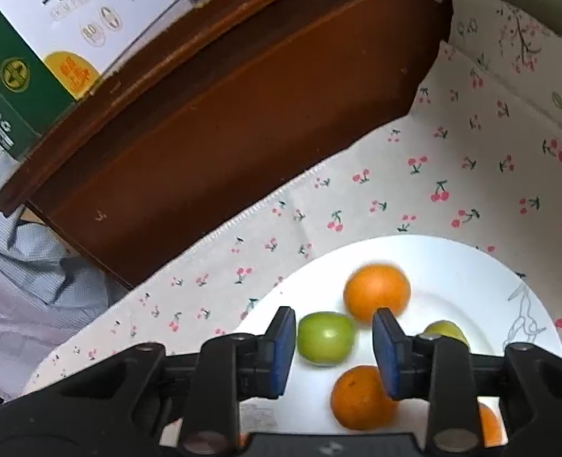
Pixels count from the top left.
The image puts pixel (227, 441) at a depth of 60 mm.
From where the picture was taken, pixel (203, 100) is about 323 mm away.
Comparing pixel (346, 338) and pixel (128, 376), the smaller distance from the camera belongs to pixel (128, 376).
Between pixel (137, 121) and pixel (550, 368), the one more in the foreground is pixel (550, 368).
Looking through the camera, pixel (501, 380) is about 82 mm away.
